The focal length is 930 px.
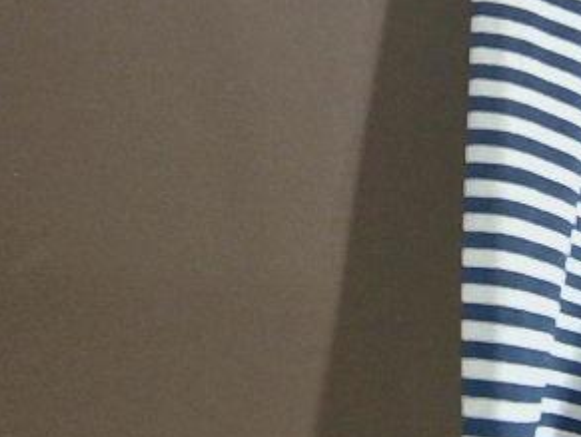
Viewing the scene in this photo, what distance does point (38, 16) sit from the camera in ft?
0.68

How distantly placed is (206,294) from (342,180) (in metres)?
0.04

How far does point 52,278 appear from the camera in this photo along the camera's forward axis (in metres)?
0.21

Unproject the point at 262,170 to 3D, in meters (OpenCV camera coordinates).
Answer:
(-0.006, -0.011, 0.208)

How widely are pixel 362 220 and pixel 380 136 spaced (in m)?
0.02

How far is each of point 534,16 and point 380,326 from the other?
76 millimetres

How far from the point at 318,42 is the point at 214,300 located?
0.06 m

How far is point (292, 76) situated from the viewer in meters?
0.21

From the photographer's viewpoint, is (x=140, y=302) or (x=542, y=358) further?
(x=140, y=302)

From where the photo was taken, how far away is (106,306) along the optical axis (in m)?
0.21

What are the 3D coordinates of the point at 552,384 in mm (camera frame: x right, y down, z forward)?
(59, 38, 209)

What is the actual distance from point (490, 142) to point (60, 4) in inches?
3.88

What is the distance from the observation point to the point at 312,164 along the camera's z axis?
0.683ft

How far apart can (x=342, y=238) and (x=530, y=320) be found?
5.4 centimetres

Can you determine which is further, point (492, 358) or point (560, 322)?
point (560, 322)

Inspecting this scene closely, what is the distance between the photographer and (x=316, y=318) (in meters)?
0.21

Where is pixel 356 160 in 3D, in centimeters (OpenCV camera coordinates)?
(1.5, -1.3, 20.8)

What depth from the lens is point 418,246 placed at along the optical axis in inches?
8.20

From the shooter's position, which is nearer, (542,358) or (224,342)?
(542,358)

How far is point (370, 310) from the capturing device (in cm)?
20.8

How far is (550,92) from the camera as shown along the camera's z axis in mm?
180
